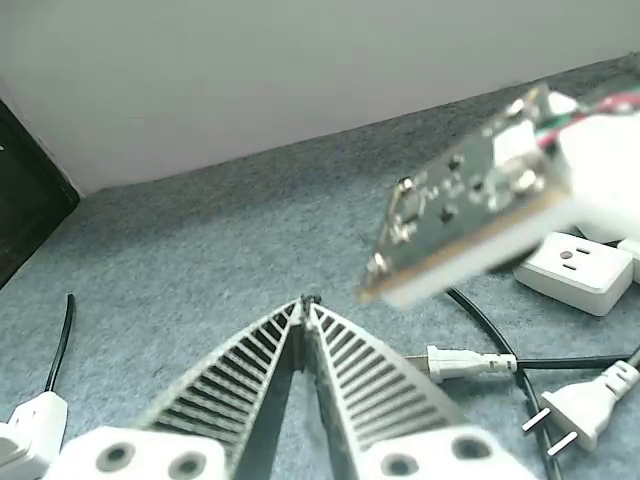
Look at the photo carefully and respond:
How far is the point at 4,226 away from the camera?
1.746 feet

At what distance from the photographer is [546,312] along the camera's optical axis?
0.23 m

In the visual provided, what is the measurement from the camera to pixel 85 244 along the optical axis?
1.587 ft

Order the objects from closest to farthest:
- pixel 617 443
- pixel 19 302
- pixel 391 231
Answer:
pixel 391 231 < pixel 617 443 < pixel 19 302

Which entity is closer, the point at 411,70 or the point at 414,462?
the point at 414,462

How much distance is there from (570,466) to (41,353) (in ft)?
1.21

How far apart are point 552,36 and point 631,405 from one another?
0.32m

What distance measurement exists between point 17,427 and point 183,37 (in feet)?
1.15

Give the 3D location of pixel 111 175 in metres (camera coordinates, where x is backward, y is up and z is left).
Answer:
(-0.560, 0.080, 0.258)

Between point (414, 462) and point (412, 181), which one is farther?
point (412, 181)

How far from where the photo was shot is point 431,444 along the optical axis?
0.07 m

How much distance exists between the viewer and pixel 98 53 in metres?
0.46

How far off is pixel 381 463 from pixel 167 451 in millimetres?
34

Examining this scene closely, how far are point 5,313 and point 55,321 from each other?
87mm

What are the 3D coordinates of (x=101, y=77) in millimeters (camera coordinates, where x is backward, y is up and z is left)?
(-474, 171, 229)

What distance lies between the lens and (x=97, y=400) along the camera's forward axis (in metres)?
0.30

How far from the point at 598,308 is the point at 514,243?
6.96 inches

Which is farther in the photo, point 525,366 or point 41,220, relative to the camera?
point 41,220

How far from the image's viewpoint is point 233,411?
0.289ft

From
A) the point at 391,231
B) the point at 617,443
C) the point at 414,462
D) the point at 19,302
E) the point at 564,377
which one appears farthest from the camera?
the point at 19,302

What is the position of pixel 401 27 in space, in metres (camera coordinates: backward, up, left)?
(-0.395, 0.186, -0.071)

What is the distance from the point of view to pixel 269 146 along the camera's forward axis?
49.4cm

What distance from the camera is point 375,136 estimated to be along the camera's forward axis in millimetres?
430
